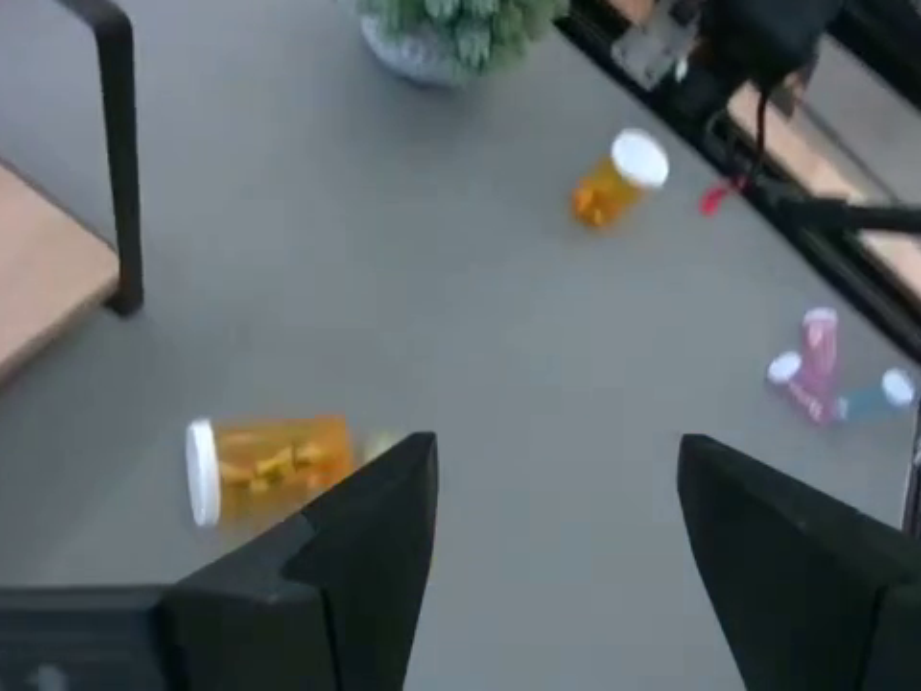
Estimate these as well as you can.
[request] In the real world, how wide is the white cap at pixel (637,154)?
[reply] Maybe 4.7 cm.
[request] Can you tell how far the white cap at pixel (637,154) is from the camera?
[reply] Its depth is about 43.8 cm.
